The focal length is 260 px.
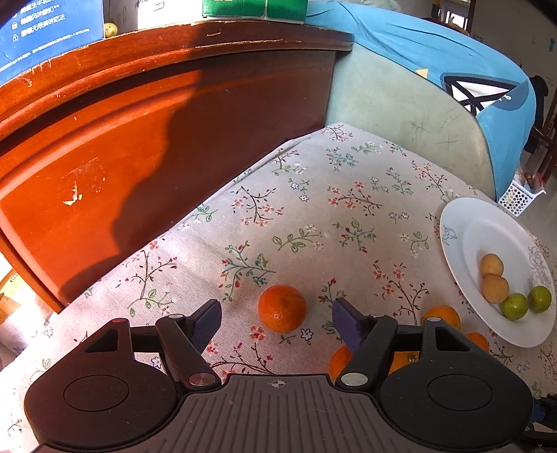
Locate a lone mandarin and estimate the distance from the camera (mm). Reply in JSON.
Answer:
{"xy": [282, 308], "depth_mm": 160}

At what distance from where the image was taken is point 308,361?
0.520ft

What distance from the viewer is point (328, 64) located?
0.997ft

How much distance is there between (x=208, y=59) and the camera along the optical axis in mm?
165

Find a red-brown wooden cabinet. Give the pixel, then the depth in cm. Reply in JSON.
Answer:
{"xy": [174, 139], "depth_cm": 19.0}

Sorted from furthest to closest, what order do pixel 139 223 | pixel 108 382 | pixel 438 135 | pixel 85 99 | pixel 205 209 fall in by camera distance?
pixel 438 135, pixel 205 209, pixel 139 223, pixel 85 99, pixel 108 382

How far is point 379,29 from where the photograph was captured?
261 mm

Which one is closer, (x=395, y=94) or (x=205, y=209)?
(x=205, y=209)

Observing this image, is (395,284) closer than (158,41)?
No

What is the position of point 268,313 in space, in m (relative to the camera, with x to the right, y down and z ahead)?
(-0.006, 0.046, 0.161)

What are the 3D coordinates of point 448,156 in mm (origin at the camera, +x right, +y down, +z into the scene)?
(253, -126, 314)

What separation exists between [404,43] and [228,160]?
0.974 ft

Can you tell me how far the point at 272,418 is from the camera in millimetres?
45

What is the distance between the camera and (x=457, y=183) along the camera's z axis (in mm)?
304

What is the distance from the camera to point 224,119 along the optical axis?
223 mm

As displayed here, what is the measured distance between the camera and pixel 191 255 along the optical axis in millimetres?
206

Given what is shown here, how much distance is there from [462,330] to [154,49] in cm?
31.3

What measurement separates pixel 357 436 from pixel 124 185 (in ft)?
0.676

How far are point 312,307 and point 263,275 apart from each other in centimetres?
4.5
